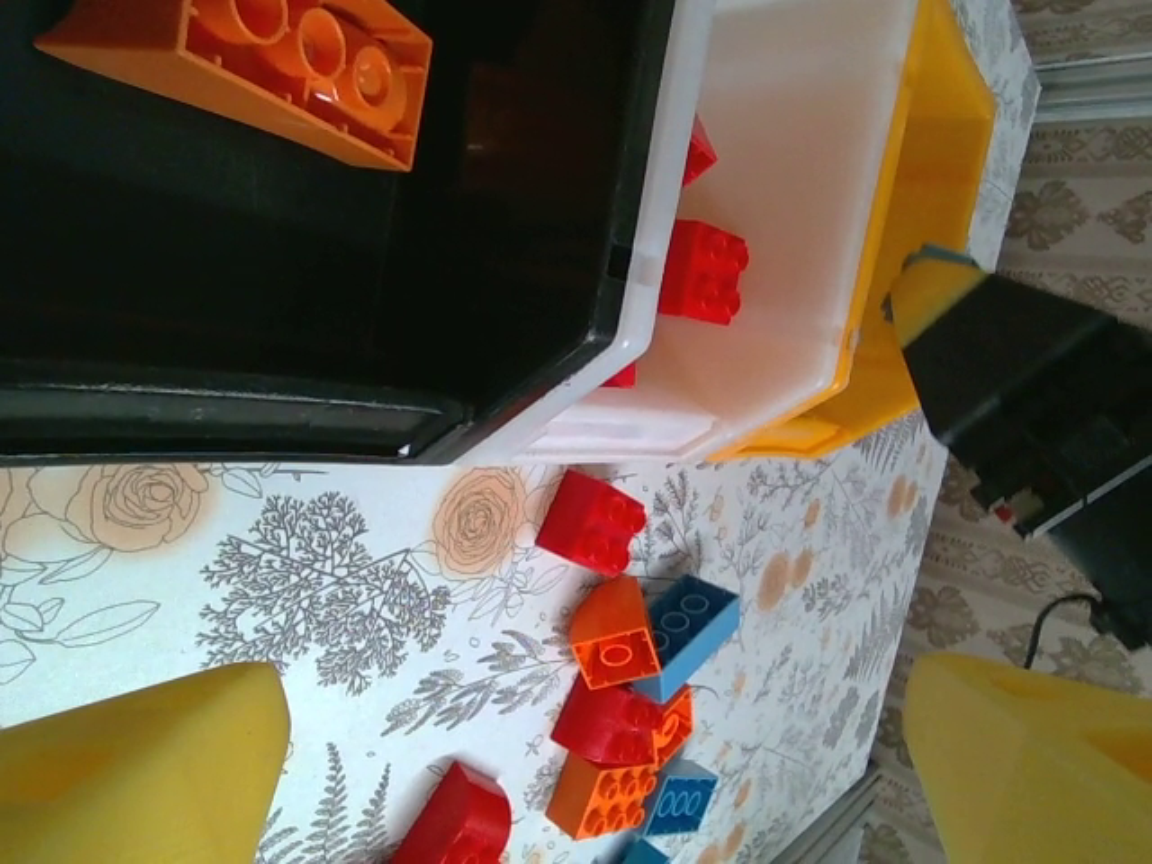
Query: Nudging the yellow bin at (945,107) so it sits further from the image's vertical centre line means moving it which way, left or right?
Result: right
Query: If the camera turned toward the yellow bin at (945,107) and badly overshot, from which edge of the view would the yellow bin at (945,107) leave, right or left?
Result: left
